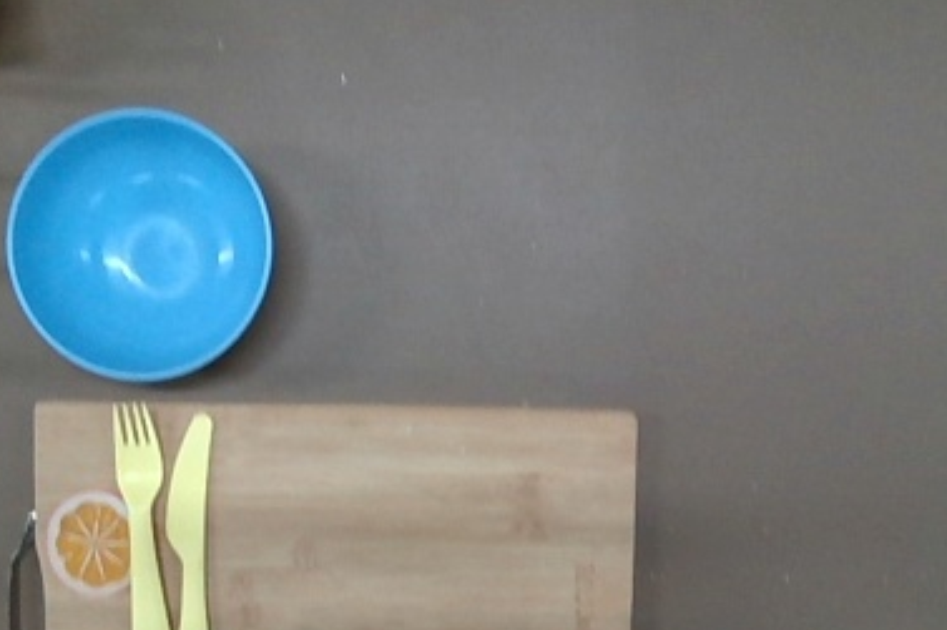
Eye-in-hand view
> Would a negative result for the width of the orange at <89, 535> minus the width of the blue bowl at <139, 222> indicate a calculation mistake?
No.
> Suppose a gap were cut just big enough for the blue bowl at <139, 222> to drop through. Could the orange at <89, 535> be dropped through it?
Yes.
